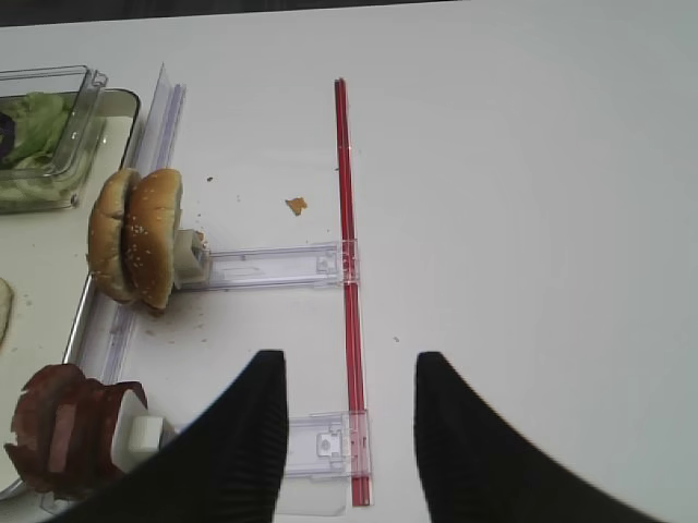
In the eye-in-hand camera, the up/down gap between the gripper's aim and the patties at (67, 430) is 4 inches down.
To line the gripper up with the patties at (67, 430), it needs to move 6 inches left.
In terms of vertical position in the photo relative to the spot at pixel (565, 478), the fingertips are further up.
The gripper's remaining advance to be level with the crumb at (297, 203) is 13 inches.
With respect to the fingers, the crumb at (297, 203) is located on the left.
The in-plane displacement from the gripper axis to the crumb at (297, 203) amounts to 2 inches left and 2 inches down.
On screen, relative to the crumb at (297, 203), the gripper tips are lower.
